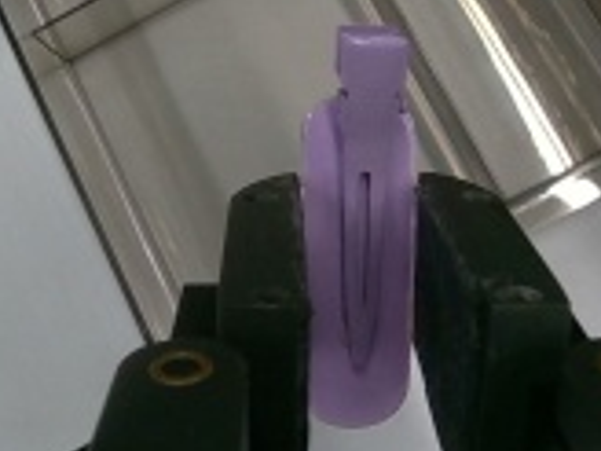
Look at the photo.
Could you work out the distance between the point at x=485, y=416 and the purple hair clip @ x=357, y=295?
0.9 in
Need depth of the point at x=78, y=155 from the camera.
6.5 in
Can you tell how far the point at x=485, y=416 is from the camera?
3.0 in
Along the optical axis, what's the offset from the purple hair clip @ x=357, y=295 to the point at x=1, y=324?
2.8 in
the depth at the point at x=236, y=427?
2.5 in
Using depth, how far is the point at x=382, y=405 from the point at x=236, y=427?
1.5 in
